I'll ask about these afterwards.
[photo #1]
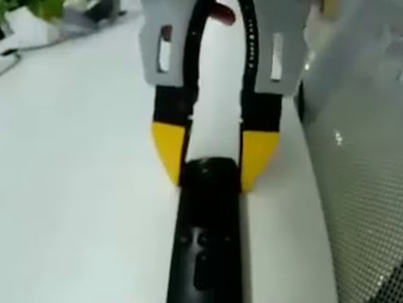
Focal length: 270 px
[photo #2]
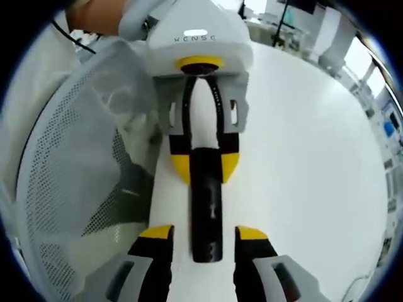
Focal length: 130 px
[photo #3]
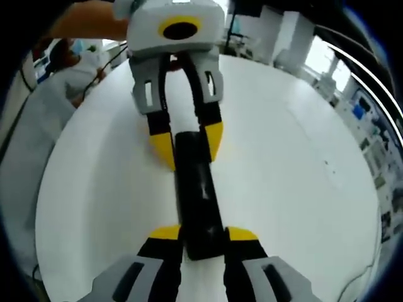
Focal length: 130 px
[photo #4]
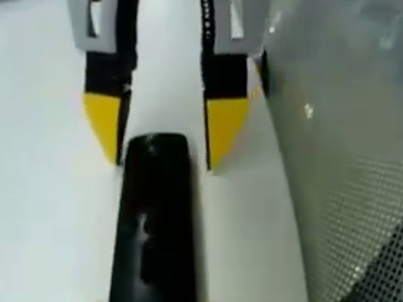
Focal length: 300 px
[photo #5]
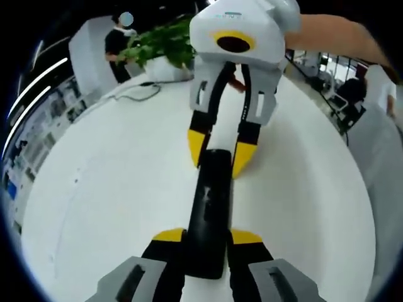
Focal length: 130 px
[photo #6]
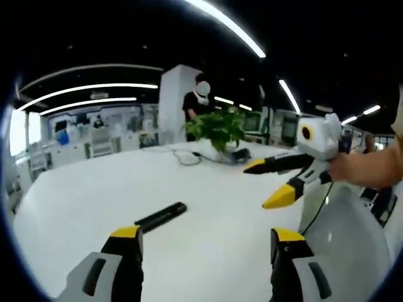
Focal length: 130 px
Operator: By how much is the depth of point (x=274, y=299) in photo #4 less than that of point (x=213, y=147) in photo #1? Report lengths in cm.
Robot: 9.6cm
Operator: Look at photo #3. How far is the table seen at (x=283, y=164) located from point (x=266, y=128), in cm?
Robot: Approx. 7.8cm
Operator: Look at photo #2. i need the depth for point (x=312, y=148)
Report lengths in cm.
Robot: Approx. 21.5cm
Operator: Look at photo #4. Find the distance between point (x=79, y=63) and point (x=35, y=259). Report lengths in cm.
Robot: Approx. 20.8cm
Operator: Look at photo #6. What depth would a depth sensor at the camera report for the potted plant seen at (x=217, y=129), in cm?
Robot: Approx. 70.7cm
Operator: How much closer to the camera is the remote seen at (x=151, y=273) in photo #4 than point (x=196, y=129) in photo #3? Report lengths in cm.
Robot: 8.7cm
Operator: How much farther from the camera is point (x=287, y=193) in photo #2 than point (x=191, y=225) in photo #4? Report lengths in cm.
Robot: 4.2cm
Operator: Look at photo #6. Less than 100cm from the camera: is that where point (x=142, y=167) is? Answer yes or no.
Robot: Yes
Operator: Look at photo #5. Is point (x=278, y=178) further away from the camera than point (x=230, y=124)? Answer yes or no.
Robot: No
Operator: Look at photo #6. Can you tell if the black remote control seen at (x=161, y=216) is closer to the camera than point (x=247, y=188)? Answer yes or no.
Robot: Yes
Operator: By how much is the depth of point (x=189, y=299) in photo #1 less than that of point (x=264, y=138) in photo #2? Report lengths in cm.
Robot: 11.5cm
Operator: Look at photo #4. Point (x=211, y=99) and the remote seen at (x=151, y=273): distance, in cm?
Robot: Approx. 10.0cm
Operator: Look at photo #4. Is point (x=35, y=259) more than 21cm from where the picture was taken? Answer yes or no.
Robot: No
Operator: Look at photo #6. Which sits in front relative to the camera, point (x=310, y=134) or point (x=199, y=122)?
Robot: Point (x=310, y=134)
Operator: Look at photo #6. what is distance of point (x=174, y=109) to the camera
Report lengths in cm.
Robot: Approx. 232.5cm
